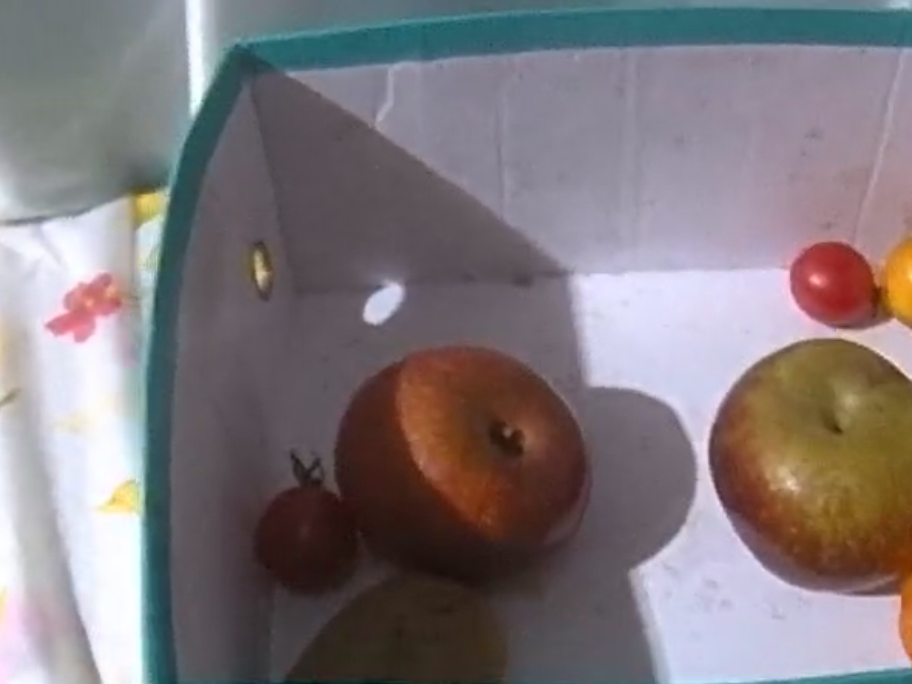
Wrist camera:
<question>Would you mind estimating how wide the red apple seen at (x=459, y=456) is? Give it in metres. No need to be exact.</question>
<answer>Roughly 0.07 metres.</answer>
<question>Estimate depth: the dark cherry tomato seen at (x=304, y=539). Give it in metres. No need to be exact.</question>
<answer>I'd say 0.32 metres.</answer>
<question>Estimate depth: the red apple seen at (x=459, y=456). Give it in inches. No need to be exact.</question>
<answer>It's roughly 11 inches from the lens.</answer>
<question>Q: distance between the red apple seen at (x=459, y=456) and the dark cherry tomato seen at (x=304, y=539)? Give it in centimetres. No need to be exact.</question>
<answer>The distance is about 5 centimetres.</answer>
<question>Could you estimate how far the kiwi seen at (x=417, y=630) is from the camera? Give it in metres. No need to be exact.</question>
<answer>Looks like 0.28 metres.</answer>
